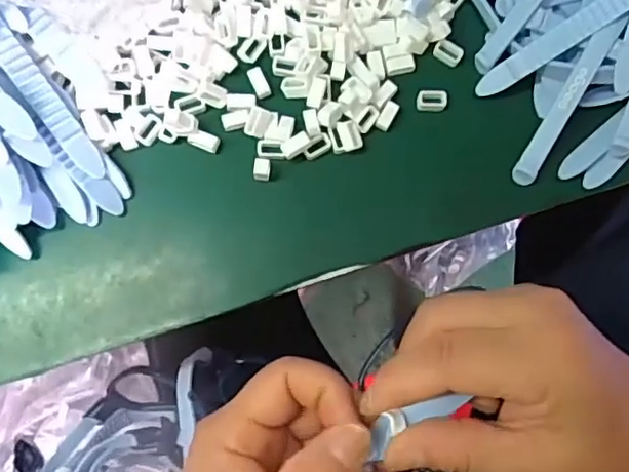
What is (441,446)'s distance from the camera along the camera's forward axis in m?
0.224

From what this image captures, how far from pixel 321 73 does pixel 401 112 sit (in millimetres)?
44

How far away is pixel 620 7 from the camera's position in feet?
0.916

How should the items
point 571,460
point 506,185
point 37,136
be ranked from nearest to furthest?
point 571,460 → point 37,136 → point 506,185

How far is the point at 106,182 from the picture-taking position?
0.298m

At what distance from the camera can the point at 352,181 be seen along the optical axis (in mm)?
312

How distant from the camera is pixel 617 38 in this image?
0.283m

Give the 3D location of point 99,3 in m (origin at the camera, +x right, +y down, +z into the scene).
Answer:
(-0.086, -0.094, 0.258)

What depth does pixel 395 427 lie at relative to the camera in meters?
0.231

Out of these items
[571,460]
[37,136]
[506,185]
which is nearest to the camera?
[571,460]

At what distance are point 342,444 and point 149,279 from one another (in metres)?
0.131

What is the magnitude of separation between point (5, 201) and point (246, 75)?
12.2cm

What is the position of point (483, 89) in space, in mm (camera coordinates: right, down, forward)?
(84, -73, 308)

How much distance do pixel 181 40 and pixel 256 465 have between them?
0.193 meters

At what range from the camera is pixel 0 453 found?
2.069 ft

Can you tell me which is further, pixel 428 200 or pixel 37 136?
pixel 428 200

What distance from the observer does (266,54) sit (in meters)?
0.311

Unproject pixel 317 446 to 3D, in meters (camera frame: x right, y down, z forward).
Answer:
(0.001, 0.075, 0.224)

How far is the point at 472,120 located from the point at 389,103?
4.4cm

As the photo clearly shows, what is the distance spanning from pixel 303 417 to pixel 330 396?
0.070ft

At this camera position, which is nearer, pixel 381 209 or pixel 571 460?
pixel 571 460

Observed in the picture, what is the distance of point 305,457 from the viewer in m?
0.225
